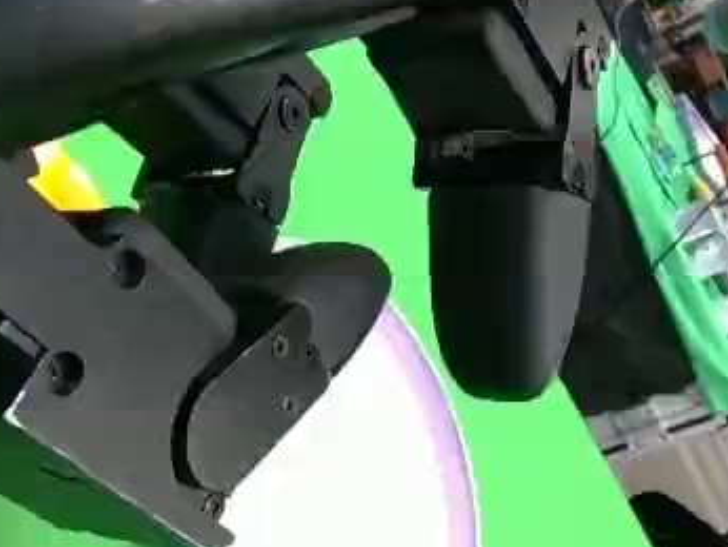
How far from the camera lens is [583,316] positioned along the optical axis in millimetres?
1110

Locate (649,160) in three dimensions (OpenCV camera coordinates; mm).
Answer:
(390, -154, 1092)

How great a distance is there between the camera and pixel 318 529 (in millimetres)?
357

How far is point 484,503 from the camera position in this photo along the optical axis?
508mm

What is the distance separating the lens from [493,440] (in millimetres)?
552

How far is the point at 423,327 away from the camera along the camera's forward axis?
532 millimetres

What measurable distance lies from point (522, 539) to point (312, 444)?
0.717 ft

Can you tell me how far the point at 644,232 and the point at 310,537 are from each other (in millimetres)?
817

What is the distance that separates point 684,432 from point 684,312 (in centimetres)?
19.9

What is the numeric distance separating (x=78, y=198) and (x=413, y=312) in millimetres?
261

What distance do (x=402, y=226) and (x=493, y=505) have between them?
0.19 meters

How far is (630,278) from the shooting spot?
1.07 metres

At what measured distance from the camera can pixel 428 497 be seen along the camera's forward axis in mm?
432

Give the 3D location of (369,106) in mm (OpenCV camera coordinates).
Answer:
(4, -122, 602)

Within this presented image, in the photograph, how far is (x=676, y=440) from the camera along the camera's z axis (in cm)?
114.6

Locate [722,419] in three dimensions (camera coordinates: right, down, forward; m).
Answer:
(0.501, 0.207, 1.120)

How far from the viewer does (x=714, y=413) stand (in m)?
1.11
